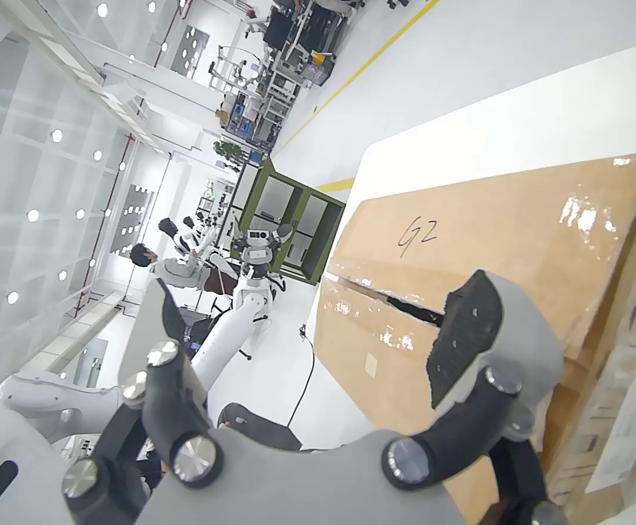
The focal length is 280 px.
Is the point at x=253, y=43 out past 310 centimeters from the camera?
Yes.

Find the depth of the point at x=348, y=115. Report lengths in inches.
118.7

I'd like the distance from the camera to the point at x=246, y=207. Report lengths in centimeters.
188.3

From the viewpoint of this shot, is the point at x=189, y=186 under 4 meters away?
No.

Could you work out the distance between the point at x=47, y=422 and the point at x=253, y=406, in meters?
2.494

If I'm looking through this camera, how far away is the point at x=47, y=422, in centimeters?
46.6

